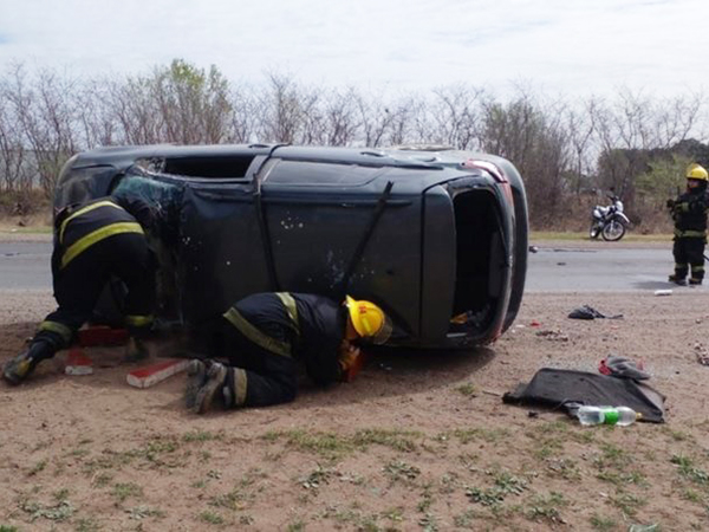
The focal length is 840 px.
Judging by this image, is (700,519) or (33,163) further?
(33,163)

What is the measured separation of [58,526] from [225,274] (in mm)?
2384

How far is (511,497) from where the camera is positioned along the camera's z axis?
3.80 m

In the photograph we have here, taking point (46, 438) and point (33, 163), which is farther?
point (33, 163)

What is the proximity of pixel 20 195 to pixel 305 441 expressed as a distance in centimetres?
2462

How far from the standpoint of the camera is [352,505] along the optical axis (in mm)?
3671

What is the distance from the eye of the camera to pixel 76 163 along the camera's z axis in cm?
628

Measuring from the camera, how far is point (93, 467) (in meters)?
3.96

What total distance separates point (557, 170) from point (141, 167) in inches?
947

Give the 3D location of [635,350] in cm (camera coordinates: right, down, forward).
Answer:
(223, 67, 678)

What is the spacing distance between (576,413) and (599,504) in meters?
1.14

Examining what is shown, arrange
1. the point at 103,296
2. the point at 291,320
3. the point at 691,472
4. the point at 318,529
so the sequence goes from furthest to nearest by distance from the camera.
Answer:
the point at 103,296, the point at 291,320, the point at 691,472, the point at 318,529

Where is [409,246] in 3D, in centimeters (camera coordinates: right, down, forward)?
(35, -12, 532)

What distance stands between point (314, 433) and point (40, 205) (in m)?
23.5

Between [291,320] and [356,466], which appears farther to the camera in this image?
[291,320]

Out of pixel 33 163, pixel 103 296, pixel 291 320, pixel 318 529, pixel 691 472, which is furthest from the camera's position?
pixel 33 163

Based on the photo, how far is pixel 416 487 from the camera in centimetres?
387

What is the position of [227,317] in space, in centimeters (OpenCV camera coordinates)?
(-74, 30, 487)

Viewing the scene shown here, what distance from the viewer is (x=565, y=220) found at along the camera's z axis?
27.4 m

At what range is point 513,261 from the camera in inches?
241

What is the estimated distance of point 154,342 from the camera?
5937 mm

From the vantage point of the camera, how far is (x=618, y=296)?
10.1 meters

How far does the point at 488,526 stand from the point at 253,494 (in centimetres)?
103
